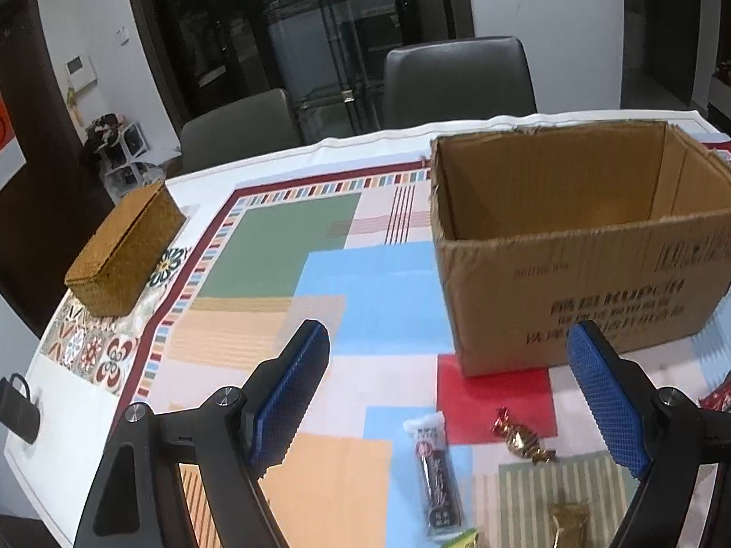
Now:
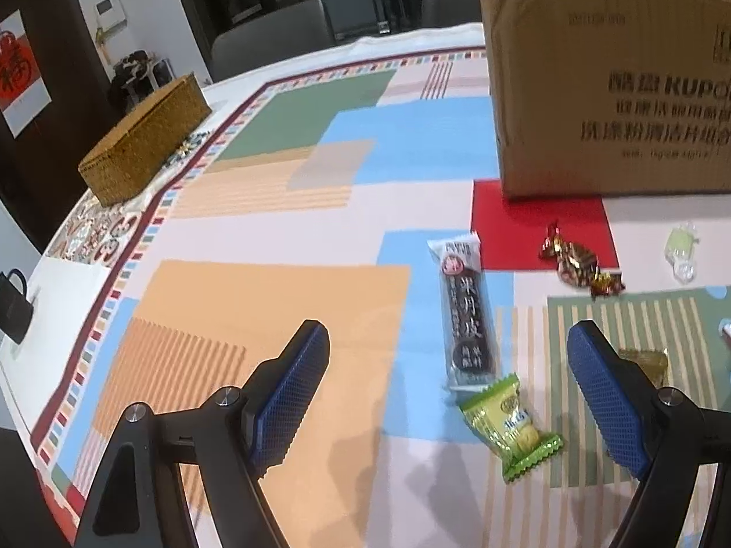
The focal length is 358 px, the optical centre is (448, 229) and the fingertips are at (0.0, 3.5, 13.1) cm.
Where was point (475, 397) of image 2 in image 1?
[446, 543]
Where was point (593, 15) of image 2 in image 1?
[538, 268]
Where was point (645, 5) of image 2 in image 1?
[591, 250]
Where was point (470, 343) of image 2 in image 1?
[441, 510]
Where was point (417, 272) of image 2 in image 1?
[396, 447]
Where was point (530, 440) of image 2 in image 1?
out of view
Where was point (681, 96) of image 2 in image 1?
[620, 302]
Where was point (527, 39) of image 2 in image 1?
[476, 292]
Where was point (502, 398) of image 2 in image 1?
[465, 543]
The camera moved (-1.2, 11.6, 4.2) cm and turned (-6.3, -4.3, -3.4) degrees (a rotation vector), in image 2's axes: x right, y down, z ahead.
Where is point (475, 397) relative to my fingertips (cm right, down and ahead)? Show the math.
Same point in image 1: (446, 543)
Lens distortion: too large to triangulate
Depth: about 15.5 cm
Right of the camera: about 1.3 cm
Down from the camera: about 7.9 cm
From the fingertips = (right, down, depth) - fingertips = (1.3, 7.9, 15.5) - (0.0, 3.5, 13.1) = (1.3, 4.4, 2.4) cm
Between the fingers? no
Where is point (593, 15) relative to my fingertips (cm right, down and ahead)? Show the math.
Same point in image 1: (538, 268)
Lens distortion: too large to triangulate
Depth: about 15.3 cm
Right of the camera: about 7.7 cm
Down from the camera: about -11.3 cm
From the fingertips = (right, down, depth) - fingertips = (7.7, -11.3, 15.3) - (0.0, 3.5, 13.1) = (7.7, -14.8, 2.2) cm
Between the fingers? no
